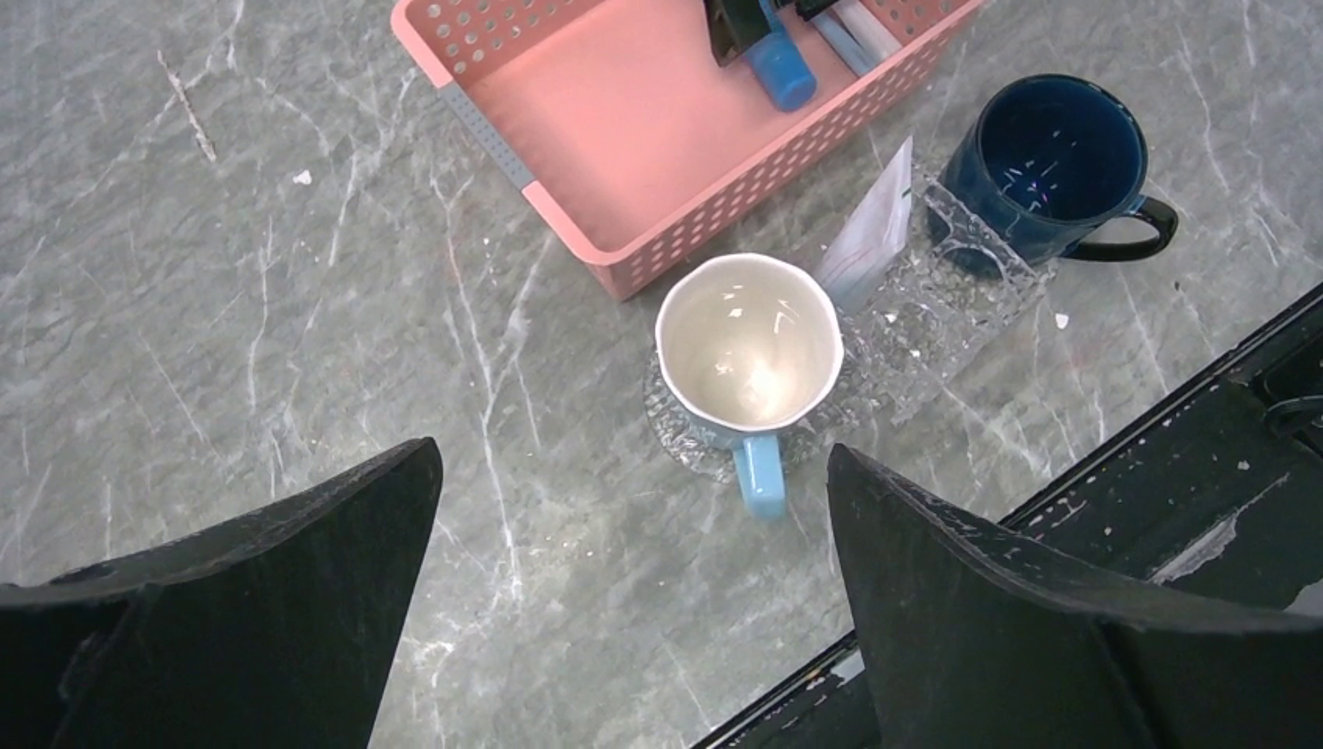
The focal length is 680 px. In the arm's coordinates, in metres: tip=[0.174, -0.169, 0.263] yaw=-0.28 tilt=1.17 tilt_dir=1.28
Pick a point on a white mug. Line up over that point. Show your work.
White mug: pixel (751, 350)
Going straight down, the gripper lands at: (644, 531)
Offset right in the image ≈ 0.056 m
Offset up in the image ≈ 0.091 m
Image right, in the arm's axes = (cos(yaw), sin(yaw)) = (cos(-0.28), sin(-0.28)) = (0.961, -0.276)
Image up, in the arm's axes = (-sin(yaw), cos(yaw)) = (0.276, 0.961)
Move = offset right × image right + offset up × image up = 0.056 × (0.961, -0.276) + 0.091 × (0.276, 0.961) = (0.079, 0.072) m
Goal = tip + move = (0.174, -0.169) + (0.079, 0.072) = (0.253, -0.097) m
Length of the move = √(0.079² + 0.072²) = 0.107 m
Lined up before moving (within 0.02 m)? 0.107 ≥ 0.02, so no
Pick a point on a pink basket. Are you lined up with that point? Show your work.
Pink basket: pixel (640, 141)
Going straight down, the gripper lands at: (644, 531)
Offset right in the image ≈ -0.006 m
Offset up in the image ≈ 0.254 m
Image right, in the arm's axes = (cos(yaw), sin(yaw)) = (cos(-0.28), sin(-0.28)) = (0.961, -0.276)
Image up, in the arm's axes = (-sin(yaw), cos(yaw)) = (0.276, 0.961)
Move = offset right × image right + offset up × image up = -0.006 × (0.961, -0.276) + 0.254 × (0.276, 0.961) = (0.064, 0.246) m
Goal = tip + move = (0.174, -0.169) + (0.064, 0.246) = (0.238, 0.077) m
Length of the move = √(0.064² + 0.246²) = 0.254 m
Lined up (within 0.02 m)? 0.254 ≥ 0.02, so no
